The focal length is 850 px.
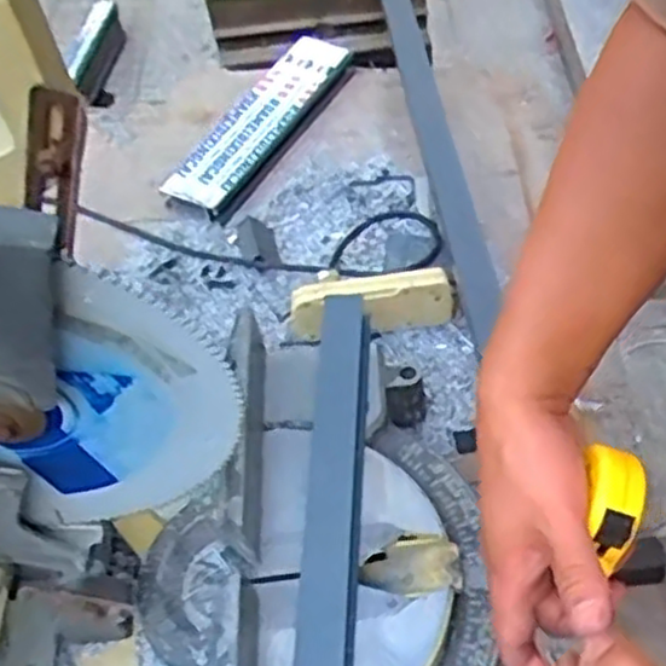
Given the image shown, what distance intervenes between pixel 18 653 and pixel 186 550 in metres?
0.147

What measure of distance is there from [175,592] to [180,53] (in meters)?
2.373

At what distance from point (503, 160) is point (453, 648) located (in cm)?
64.3

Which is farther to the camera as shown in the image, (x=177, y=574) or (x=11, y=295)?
(x=177, y=574)

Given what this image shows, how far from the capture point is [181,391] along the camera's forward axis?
1.565 feet

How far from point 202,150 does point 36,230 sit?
714 millimetres

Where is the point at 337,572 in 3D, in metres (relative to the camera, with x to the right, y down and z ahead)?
(0.004, 0.184, 0.639)

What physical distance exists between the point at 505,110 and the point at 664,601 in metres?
0.700

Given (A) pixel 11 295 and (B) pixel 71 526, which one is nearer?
(A) pixel 11 295

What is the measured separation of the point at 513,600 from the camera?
0.447 metres

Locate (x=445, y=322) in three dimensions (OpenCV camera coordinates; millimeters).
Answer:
(121, -10, 901)

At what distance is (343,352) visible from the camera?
76.4 cm

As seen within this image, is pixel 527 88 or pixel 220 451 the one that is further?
pixel 527 88

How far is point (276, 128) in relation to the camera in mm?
1105

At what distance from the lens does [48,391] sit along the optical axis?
45.2 centimetres

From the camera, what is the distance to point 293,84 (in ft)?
3.773

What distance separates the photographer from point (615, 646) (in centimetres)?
38.4

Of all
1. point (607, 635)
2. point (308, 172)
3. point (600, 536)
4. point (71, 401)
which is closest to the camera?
point (607, 635)

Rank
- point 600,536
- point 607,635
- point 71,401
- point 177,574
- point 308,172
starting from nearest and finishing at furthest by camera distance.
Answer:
point 607,635
point 600,536
point 71,401
point 177,574
point 308,172

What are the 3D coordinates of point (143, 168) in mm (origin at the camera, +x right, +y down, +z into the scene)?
(-236, -206, 1194)

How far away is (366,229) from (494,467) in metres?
0.584

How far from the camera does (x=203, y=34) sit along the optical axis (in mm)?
2737

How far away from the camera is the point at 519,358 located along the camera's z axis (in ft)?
1.497
